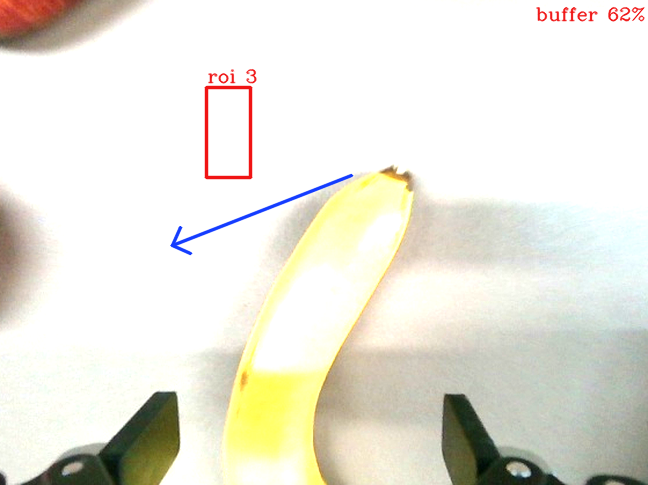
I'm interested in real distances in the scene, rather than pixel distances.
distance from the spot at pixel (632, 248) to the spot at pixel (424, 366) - 4.4 in
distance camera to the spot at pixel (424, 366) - 8.4 in
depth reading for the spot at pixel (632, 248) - 8.1 in
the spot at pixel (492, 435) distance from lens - 8.5 in
